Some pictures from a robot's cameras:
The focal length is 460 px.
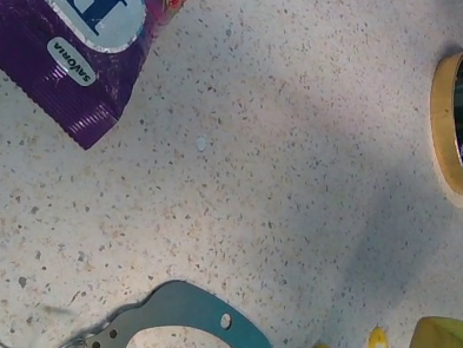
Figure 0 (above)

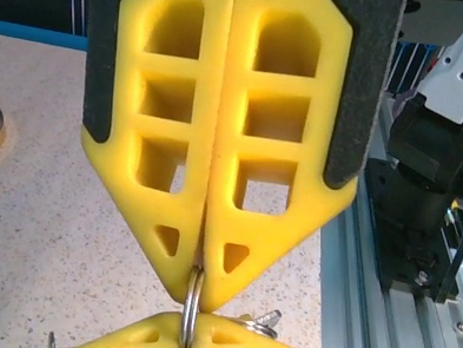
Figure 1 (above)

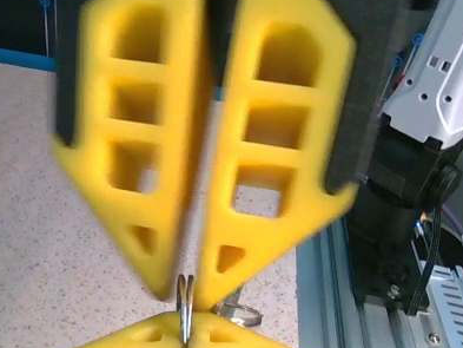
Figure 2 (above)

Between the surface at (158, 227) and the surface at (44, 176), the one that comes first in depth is the surface at (158, 227).
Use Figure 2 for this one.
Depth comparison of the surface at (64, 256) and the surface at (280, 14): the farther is the surface at (64, 256).
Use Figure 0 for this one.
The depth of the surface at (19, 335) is 0.173 m.
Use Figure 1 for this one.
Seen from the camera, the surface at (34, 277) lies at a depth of 0.381 m.
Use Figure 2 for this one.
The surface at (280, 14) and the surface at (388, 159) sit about 0.389 m from each other.
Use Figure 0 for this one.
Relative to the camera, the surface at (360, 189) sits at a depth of 0.372 m.
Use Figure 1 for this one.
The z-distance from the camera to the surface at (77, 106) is 0.595 m.
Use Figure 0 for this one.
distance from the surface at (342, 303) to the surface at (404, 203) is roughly 0.129 m
